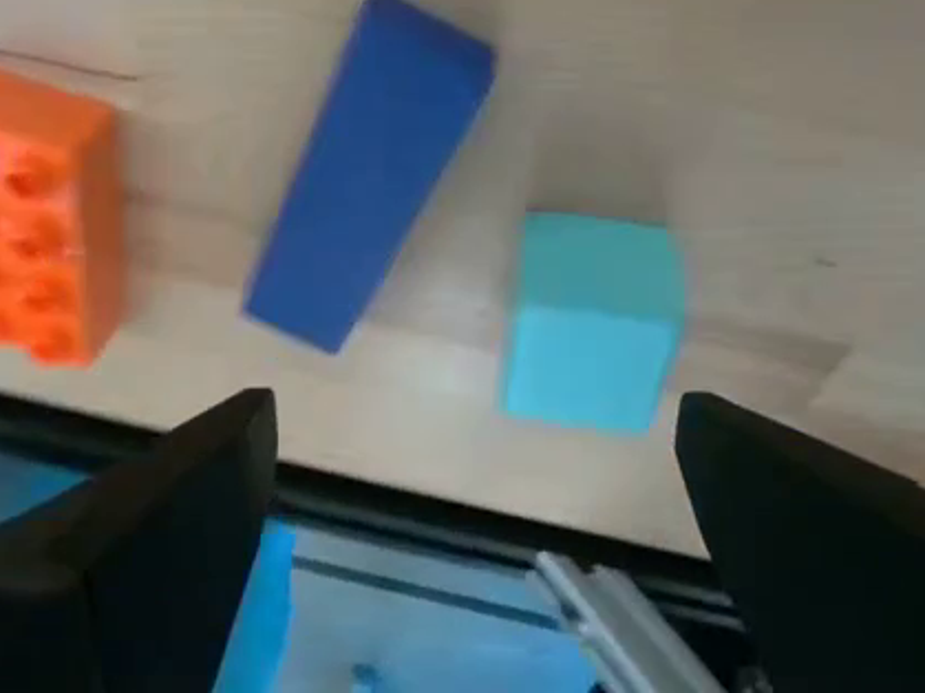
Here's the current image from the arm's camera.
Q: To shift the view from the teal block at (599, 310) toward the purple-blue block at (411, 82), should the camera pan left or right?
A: left
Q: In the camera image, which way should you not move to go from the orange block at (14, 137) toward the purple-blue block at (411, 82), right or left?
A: left
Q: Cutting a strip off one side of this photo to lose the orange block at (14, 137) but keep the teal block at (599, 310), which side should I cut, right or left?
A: left
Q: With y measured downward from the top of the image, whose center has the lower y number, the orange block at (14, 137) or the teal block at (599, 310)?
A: the orange block
